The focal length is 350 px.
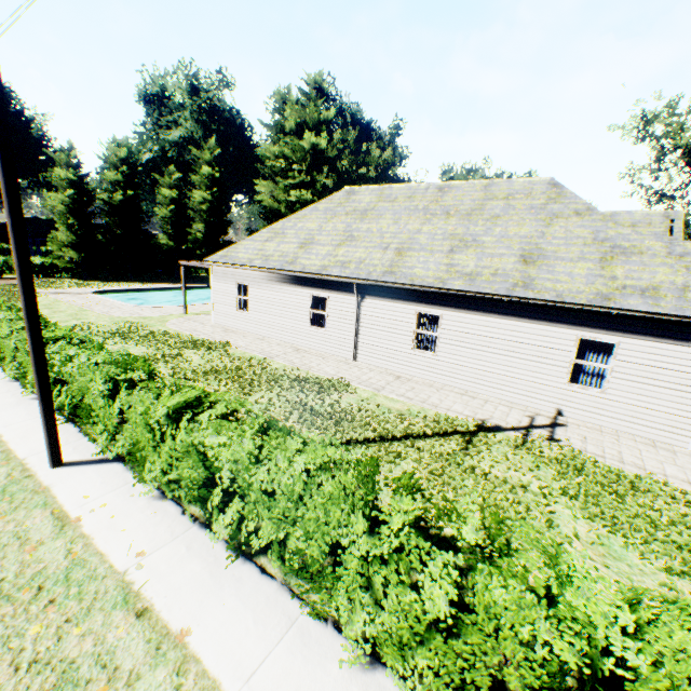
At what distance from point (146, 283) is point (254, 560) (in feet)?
121

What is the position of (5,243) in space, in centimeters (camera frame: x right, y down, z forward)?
(-5418, -1628, 5512)

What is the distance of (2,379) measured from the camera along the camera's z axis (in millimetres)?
10141

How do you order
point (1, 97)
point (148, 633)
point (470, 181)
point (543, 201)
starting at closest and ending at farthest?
1. point (148, 633)
2. point (1, 97)
3. point (543, 201)
4. point (470, 181)

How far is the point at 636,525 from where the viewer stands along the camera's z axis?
613 centimetres

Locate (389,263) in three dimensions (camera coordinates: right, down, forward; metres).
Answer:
(1.70, -3.18, 13.47)

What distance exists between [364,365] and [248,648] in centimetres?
1075

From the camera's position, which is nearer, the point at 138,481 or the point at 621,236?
the point at 138,481

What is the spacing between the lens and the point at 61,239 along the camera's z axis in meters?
32.3

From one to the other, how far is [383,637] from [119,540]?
13.2 ft

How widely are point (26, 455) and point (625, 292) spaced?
14.6 metres

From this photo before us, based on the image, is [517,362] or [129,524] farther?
[517,362]

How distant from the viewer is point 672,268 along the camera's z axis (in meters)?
9.45

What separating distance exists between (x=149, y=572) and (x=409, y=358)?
10.3 m

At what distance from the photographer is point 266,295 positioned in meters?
16.9

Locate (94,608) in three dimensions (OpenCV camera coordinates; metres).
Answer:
(-2.97, 3.12, 4.09)

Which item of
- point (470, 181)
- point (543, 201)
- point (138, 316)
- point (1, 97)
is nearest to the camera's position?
point (1, 97)

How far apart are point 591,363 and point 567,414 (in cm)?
170

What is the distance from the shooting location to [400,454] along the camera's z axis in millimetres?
7844

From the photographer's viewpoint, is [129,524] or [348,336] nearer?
[129,524]

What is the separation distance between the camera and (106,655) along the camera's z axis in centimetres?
364

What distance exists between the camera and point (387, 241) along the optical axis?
47.6 ft

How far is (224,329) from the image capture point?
18297 millimetres
